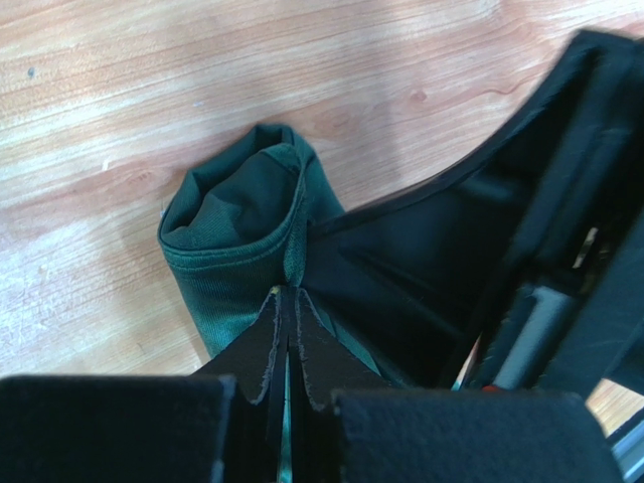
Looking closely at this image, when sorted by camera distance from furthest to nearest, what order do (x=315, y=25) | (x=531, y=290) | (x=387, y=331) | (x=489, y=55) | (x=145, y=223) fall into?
(x=489, y=55) > (x=315, y=25) > (x=145, y=223) > (x=387, y=331) > (x=531, y=290)

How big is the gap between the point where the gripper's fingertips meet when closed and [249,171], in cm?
5.2

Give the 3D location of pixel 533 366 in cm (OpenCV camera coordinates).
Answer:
(4.9, 2.9, 10.4)

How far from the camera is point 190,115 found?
6.57 inches

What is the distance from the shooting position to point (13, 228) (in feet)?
0.467

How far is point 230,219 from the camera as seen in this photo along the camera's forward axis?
0.515 ft

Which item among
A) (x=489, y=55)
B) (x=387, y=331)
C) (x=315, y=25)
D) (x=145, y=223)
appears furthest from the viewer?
(x=489, y=55)

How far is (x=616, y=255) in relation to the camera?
3.45 inches

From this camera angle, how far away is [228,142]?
175mm

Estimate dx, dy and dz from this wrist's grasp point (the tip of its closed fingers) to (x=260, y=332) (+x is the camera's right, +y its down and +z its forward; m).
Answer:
(-0.003, 0.002, -0.047)

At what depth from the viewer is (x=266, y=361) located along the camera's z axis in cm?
8.5

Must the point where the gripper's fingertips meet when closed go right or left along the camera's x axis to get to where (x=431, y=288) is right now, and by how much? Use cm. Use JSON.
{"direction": "right", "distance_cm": 4.3}

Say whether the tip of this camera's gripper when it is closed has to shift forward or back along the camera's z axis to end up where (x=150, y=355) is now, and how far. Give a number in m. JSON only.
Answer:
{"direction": "forward", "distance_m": 0.018}

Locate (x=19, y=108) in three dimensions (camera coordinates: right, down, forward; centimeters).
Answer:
(-10.3, -4.6, 14.0)

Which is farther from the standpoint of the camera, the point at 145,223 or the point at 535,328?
the point at 145,223

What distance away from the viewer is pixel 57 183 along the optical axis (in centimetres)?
14.8

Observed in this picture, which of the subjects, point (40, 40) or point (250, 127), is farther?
point (250, 127)

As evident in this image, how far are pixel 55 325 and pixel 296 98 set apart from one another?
131 millimetres

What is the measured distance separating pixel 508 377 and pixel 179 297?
0.396 feet

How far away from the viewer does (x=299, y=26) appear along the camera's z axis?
184mm

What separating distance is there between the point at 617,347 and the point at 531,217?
0.031m

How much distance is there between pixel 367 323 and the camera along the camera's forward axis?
0.472ft

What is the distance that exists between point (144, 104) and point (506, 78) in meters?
0.188

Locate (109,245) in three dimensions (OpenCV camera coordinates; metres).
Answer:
(-0.080, 0.001, 0.157)

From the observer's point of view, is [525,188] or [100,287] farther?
[100,287]

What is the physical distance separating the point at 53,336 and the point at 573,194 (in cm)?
16.7
